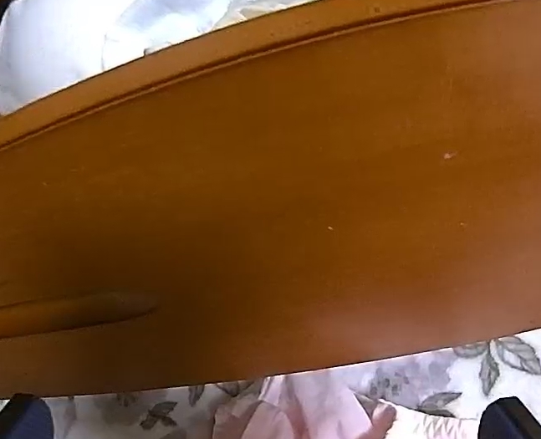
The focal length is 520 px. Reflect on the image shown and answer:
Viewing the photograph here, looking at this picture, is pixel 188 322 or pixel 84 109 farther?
pixel 188 322

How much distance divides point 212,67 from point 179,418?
30.9cm

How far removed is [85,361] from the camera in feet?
0.701

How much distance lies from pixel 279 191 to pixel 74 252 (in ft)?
0.229

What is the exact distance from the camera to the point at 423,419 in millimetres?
263

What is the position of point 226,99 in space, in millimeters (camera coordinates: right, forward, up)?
(-10, 112, 27)

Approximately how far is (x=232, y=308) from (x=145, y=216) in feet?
0.173

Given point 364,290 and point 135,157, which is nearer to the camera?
point 135,157

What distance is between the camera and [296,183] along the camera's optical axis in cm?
13.1

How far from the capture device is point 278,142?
12.2 centimetres

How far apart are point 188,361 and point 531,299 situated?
14.1 centimetres

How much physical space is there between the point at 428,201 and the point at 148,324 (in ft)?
0.365

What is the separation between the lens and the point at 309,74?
107mm

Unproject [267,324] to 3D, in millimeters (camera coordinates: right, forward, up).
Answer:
(-1, 185, -38)

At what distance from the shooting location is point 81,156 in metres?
0.124

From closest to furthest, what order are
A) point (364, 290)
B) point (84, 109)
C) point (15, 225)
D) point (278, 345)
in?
point (84, 109) → point (15, 225) → point (364, 290) → point (278, 345)

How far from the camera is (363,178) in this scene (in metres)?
0.130

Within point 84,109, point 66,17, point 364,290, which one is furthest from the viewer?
point 66,17

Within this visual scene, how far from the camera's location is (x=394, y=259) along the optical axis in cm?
15.5

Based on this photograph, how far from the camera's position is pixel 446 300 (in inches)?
6.78

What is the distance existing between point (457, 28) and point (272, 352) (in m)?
0.145

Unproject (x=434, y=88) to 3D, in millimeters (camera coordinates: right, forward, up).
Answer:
(37, 108, 30)

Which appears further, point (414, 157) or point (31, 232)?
point (31, 232)
